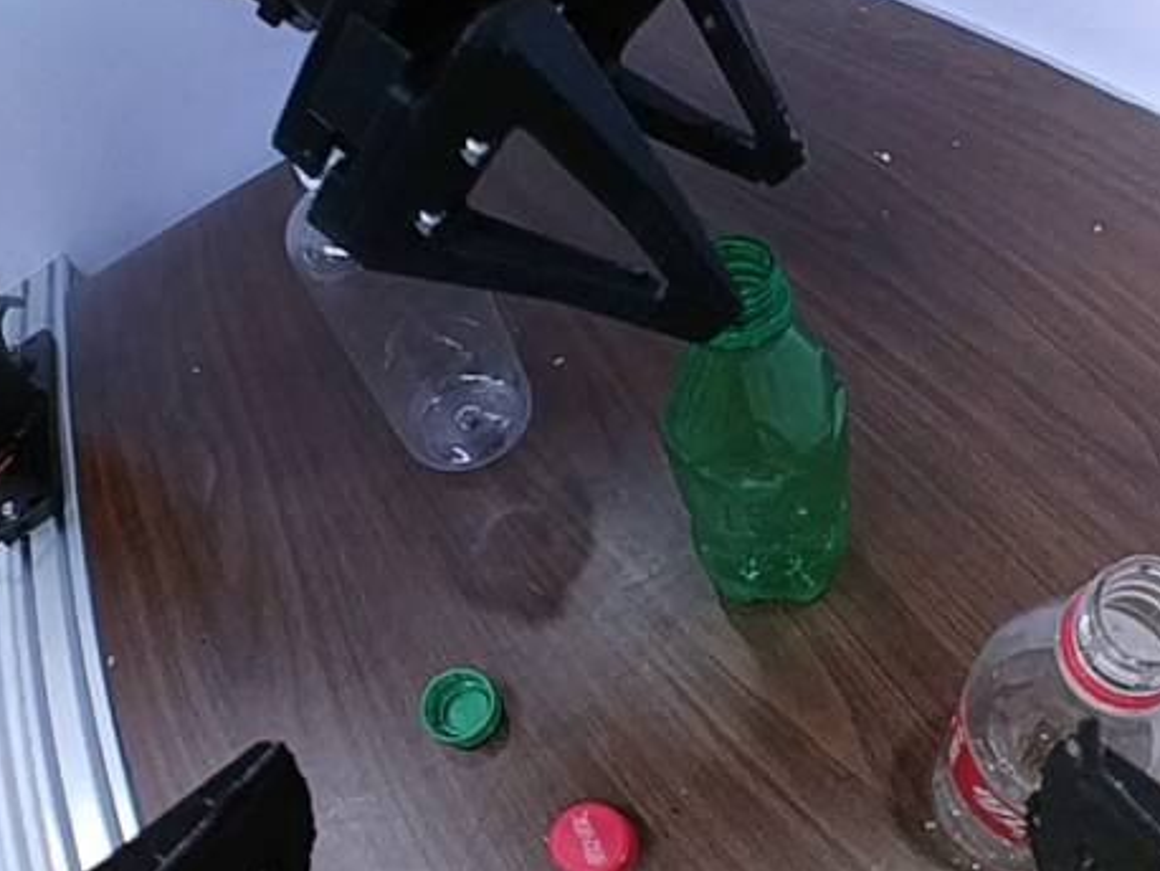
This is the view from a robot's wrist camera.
By true physical size, the smaller of the green bottle and the red cap at (x=593, y=839) is the red cap.
The way the red cap at (x=593, y=839) must go, vertically in the frame, to land at the green cap at (x=459, y=700) is up.
For the green bottle to get to the green cap at (x=459, y=700), it must be dragged across the image to the left.
The vertical direction in the picture that takes the red cap at (x=593, y=839) to the green bottle is up.
